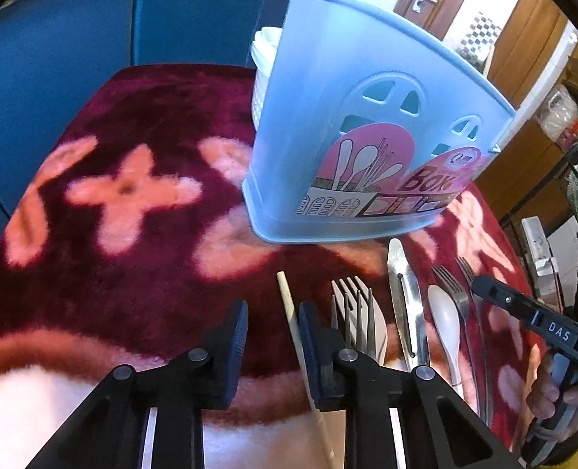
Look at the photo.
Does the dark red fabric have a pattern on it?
Yes, it has a pinkish flower-like pattern.

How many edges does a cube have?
Twelve edges

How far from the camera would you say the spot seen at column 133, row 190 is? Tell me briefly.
14.8cm.

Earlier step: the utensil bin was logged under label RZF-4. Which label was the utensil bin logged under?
RZF-4

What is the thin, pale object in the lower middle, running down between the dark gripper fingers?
A thin pale stick, like a chopstick

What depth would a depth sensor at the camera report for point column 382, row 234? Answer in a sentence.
Point column 382, row 234 sits about 18.6cm away.

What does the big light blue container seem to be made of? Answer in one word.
Plastic

